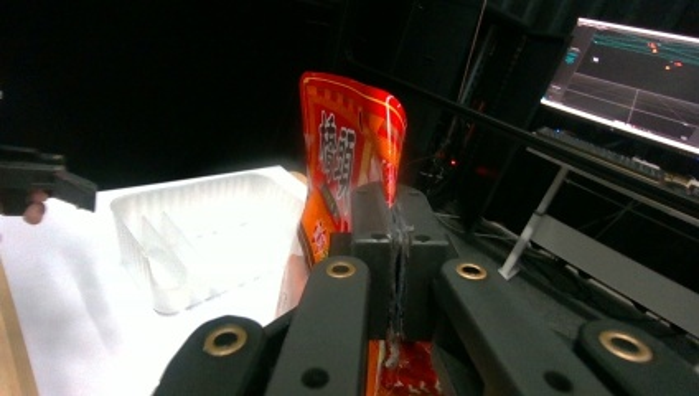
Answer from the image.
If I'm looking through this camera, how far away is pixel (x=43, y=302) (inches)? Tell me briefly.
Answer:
Estimated at 15.5 inches.
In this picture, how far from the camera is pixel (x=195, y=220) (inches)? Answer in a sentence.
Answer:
Its depth is about 21.3 inches.
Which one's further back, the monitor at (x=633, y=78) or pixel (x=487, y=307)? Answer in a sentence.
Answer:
The more distant is the monitor at (x=633, y=78).
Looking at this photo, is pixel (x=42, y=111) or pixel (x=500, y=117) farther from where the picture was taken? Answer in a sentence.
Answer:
The farther one is pixel (x=500, y=117).
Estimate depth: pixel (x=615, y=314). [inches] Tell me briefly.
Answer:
69.3 inches.
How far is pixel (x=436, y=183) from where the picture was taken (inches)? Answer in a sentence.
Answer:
I'd say 81.7 inches.
